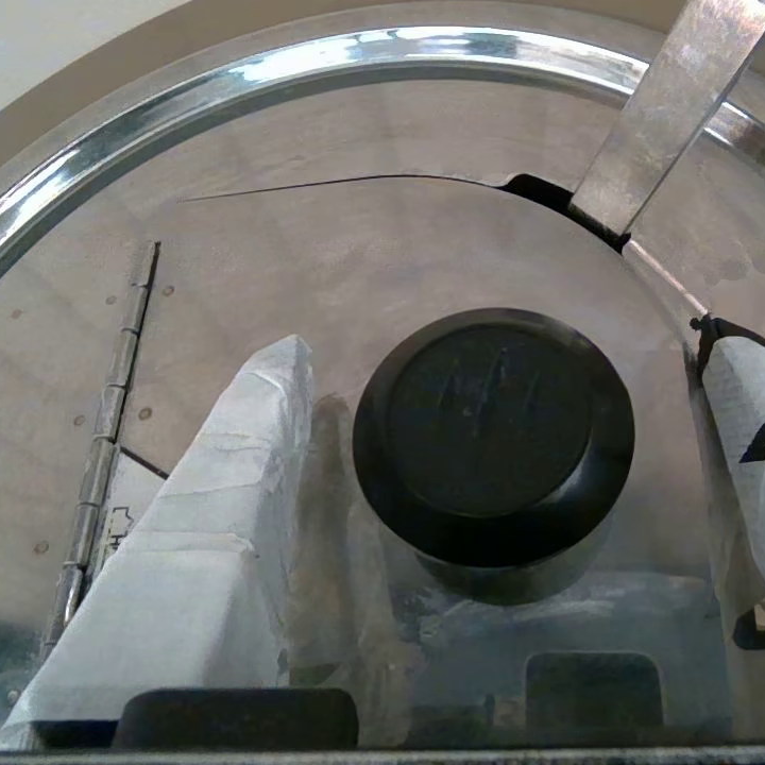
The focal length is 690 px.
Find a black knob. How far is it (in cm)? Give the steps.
Pixel: (494, 426)
Endpoints: (371, 378), (616, 500)
Size in pixels = sqrt((616 - 371)^2 + (500 - 378)^2) = 274 px
Actual size ≈ 4.3 cm
Depth = focal length * actual size / size in pixels = 690 * 4.3 / 274 = 10.8 cm
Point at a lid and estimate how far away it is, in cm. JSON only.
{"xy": [449, 243], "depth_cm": 15.6}
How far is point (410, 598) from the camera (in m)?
0.116
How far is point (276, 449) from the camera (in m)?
0.097
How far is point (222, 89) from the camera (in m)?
0.182
